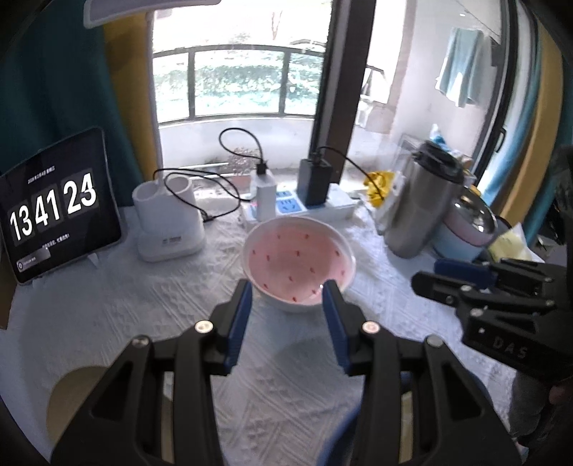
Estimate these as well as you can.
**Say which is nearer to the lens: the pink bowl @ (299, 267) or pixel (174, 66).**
The pink bowl @ (299, 267).

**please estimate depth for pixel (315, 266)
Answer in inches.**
10.6 inches.

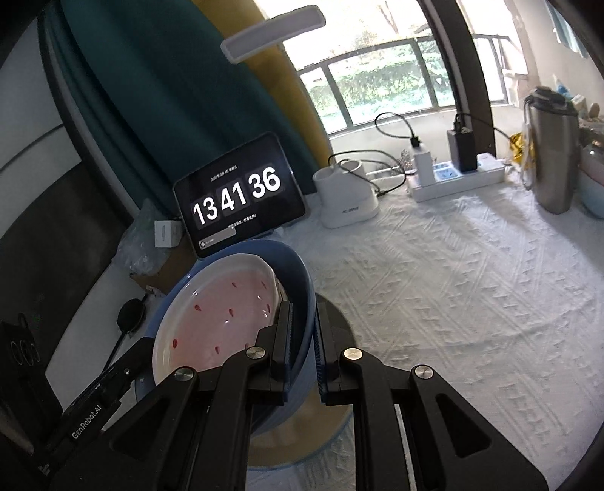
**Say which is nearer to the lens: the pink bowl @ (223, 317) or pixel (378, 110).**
The pink bowl @ (223, 317).

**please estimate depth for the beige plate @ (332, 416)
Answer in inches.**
5.3 inches.

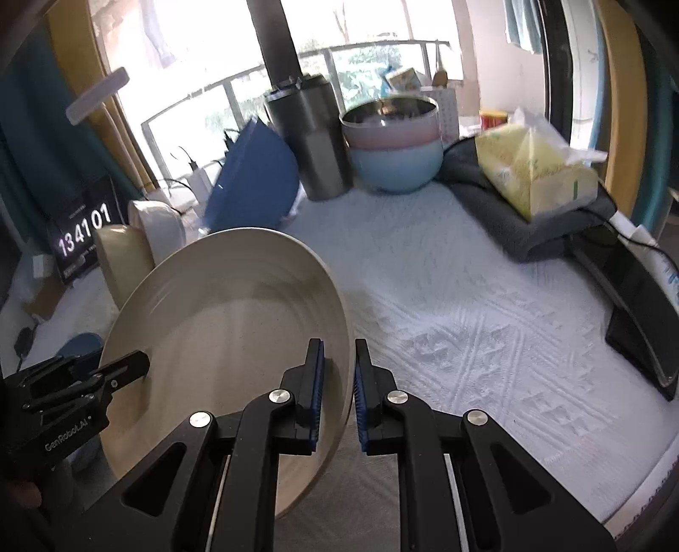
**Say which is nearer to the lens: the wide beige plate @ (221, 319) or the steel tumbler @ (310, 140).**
The wide beige plate.

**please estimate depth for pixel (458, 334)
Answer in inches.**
6.2 inches.

